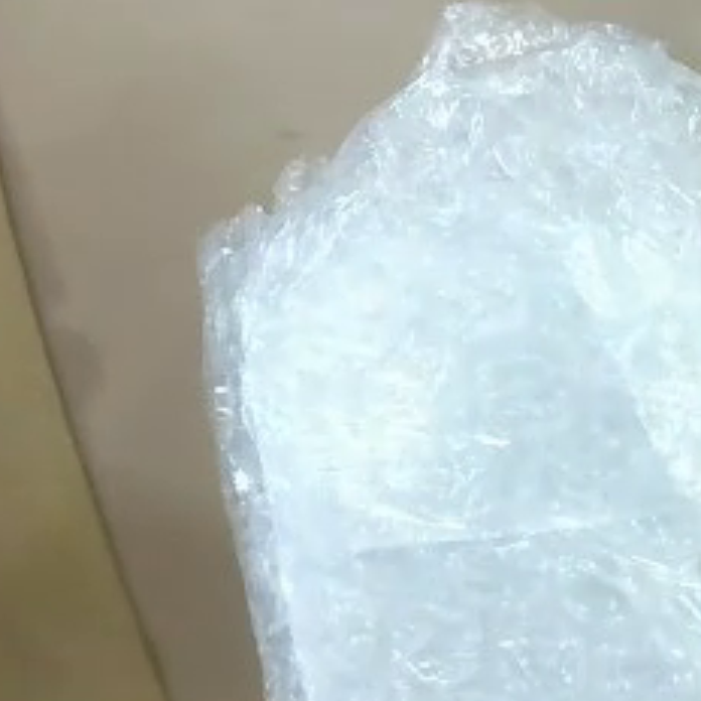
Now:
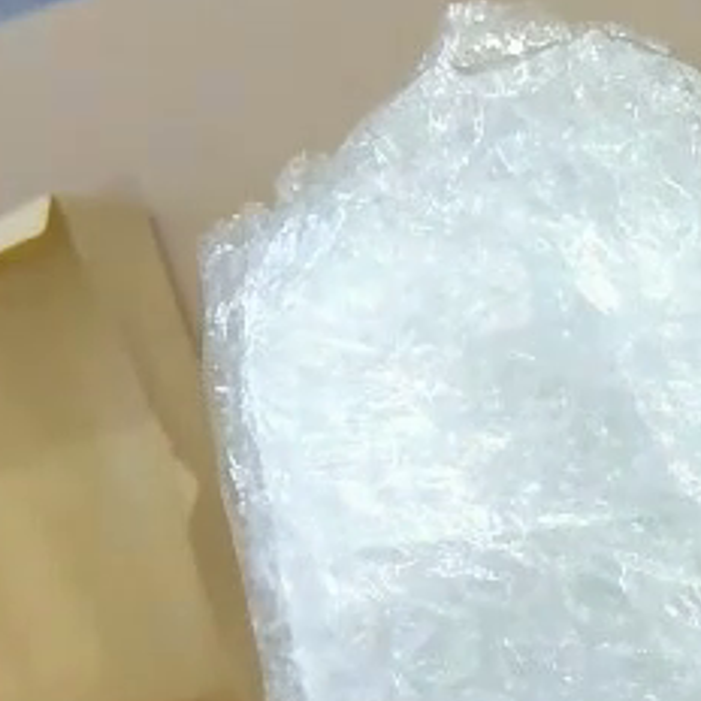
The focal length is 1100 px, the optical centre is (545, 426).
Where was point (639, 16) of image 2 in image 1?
out of view
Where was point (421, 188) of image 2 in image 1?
moved
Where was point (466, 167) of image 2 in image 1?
moved
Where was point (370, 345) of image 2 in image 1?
moved
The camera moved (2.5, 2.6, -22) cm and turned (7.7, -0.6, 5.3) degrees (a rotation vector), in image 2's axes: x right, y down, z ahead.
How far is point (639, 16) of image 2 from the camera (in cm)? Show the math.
Match in image 1: out of view, so can't triangulate
Estimated depth ≈ 44.6 cm
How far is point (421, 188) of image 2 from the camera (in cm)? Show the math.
Match in image 1: it moved, so can't triangulate
Estimated depth ≈ 9.6 cm
